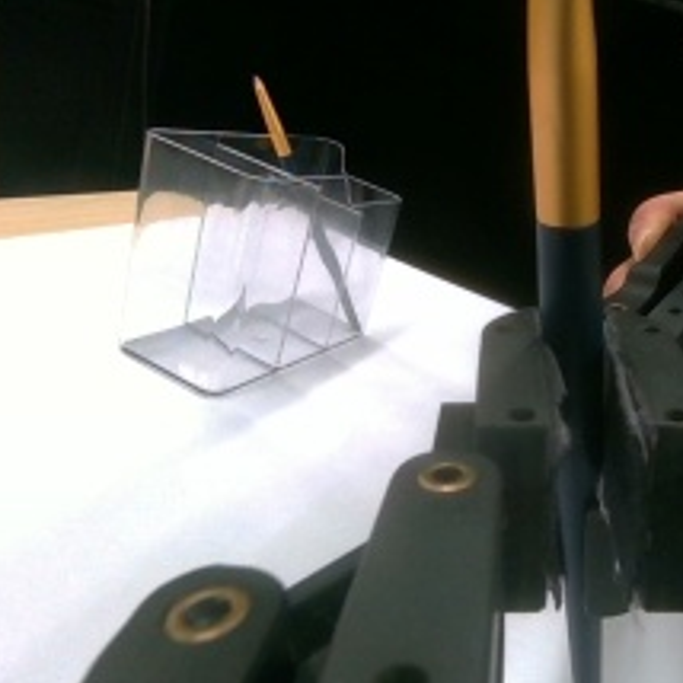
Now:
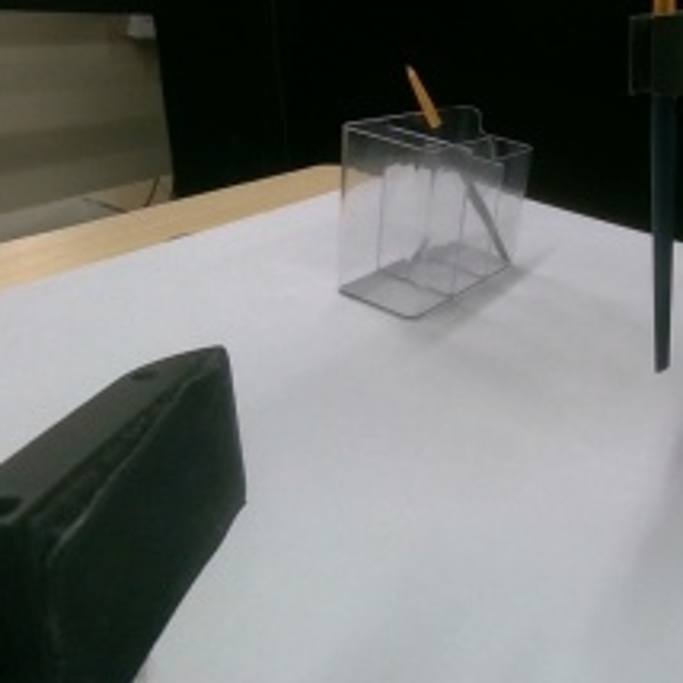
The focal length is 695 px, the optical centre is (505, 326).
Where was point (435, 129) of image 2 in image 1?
[283, 158]
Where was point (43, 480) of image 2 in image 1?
on the gripper
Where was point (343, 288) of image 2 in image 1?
[126, 345]
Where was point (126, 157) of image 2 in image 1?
out of view
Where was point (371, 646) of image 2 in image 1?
out of view
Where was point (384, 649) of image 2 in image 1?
out of view
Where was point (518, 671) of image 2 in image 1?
out of view
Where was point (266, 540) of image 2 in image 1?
out of view
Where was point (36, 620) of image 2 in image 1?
on the gripper
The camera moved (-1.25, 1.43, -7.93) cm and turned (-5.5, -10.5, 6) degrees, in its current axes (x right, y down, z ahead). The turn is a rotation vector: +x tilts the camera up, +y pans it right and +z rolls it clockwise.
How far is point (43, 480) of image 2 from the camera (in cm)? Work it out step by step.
Same point in image 1: it moves with the camera, so can't triangulate
Estimated depth ≈ 5.9 cm
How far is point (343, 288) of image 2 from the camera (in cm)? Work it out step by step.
Same point in image 1: (126, 345)
Lens distortion: small
Without the rotation = (126, 345) rotated by (5.5, 10.5, -6) degrees = (278, 309)
Parallax in x = 278 − 343 = -65 px
Pixels from centre = 278 − 505 = -227 px
Depth = (focal length × move right − pixels from centre × move ahead) / parallax = (695 × (-1.25) − (-227) × (-7.93)) / (-65) = (-868.75 − 1800.11) / (-65) = -2668.86 / (-65) = 41.1 cm
